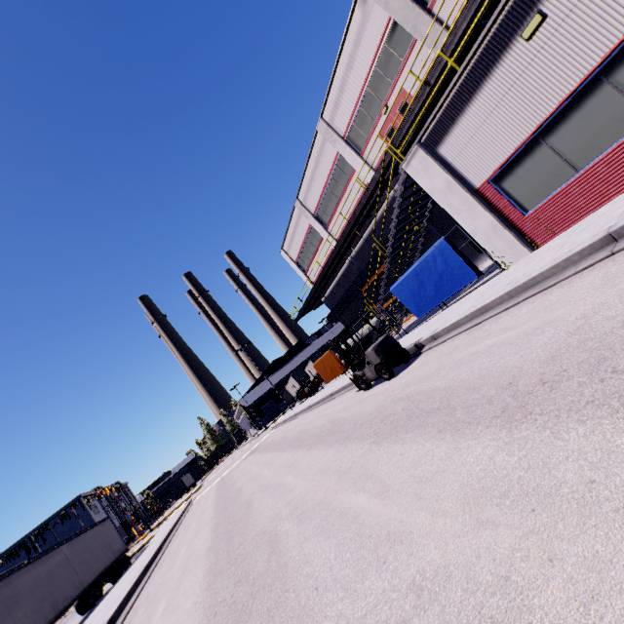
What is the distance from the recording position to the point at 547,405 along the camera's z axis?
9.91 feet

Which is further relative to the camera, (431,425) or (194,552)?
(194,552)

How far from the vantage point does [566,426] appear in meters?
2.59

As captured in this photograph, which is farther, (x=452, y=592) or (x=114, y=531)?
(x=114, y=531)

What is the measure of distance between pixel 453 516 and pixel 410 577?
0.60 m

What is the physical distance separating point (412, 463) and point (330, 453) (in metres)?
3.97

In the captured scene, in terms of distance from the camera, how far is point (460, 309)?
31.8ft

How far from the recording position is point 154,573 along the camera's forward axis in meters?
11.6

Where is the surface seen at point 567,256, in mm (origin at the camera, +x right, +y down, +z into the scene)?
(4816, -1037, 5871)

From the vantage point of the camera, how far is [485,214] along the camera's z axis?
9.71 m

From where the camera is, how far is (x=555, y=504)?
2.07 meters

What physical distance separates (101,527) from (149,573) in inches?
540

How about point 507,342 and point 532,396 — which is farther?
point 507,342

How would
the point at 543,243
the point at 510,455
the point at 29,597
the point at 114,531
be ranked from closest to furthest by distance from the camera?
the point at 510,455
the point at 543,243
the point at 29,597
the point at 114,531

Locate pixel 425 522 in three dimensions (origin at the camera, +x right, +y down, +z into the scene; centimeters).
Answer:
(105, 194, 288)

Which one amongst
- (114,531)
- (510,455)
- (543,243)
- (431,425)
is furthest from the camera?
(114,531)

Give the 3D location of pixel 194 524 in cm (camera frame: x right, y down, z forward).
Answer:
(-586, 1058, 1556)

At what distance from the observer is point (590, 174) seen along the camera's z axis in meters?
7.61

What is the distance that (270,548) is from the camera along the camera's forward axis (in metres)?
5.17

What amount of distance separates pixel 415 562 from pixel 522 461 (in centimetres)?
121

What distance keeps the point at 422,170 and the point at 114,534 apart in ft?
98.8

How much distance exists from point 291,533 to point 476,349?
4692 mm

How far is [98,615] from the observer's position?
35.7 feet
